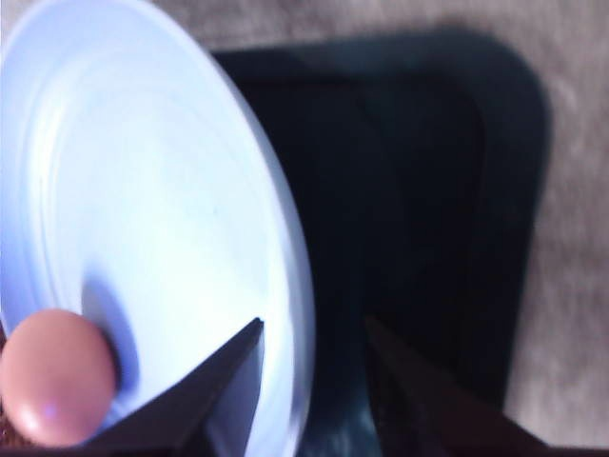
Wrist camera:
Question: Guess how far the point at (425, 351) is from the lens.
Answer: Roughly 116 millimetres.

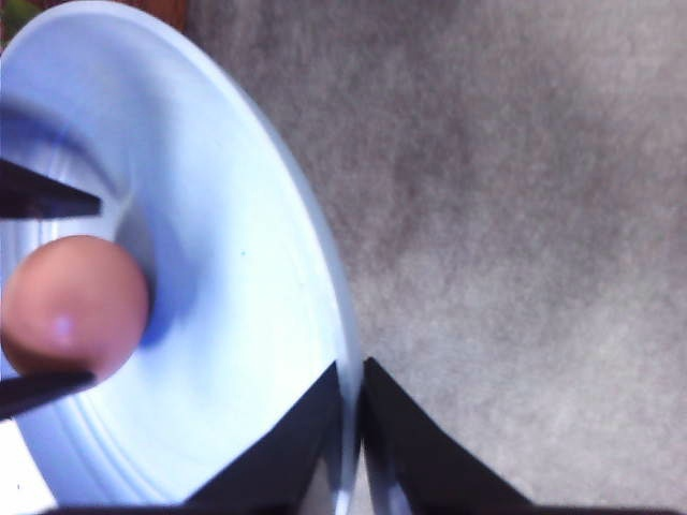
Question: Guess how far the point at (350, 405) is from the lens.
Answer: Roughly 103 millimetres.

